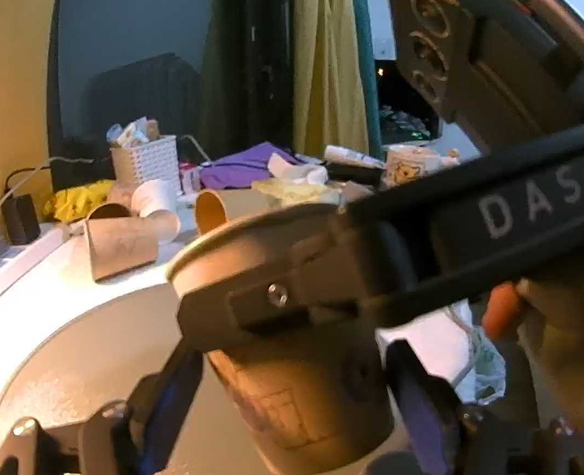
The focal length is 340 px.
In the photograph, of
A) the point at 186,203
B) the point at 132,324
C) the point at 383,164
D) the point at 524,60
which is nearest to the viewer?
the point at 524,60

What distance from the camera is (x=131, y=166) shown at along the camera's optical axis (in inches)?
20.24

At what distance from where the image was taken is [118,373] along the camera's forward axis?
0.674ft

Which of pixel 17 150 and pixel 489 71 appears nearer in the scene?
pixel 489 71

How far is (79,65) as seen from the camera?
0.640 meters

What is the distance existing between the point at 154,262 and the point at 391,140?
1288 millimetres

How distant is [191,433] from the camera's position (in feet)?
0.538

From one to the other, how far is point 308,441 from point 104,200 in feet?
1.693

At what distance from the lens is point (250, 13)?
39.79 inches

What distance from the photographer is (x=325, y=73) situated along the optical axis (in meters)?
1.112

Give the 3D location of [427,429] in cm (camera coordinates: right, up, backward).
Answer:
(3.5, -4.9, -7.1)

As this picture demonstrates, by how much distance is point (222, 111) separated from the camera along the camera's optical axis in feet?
4.001

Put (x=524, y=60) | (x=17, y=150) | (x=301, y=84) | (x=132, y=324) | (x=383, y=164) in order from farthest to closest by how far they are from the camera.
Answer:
1. (x=301, y=84)
2. (x=383, y=164)
3. (x=17, y=150)
4. (x=132, y=324)
5. (x=524, y=60)

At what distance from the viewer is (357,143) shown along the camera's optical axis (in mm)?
1227

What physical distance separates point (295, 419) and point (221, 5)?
4.551 ft

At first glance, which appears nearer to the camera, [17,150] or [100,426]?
[100,426]

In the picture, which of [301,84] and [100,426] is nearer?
[100,426]

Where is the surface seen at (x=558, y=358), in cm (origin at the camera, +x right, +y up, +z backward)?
(8.7, -3.7, -7.7)

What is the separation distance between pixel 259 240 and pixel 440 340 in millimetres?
216

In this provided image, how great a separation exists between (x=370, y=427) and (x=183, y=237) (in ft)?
1.270

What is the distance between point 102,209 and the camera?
0.364 metres

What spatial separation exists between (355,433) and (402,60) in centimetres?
15.1

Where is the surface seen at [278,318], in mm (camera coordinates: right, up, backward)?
(-3, -18, -73)
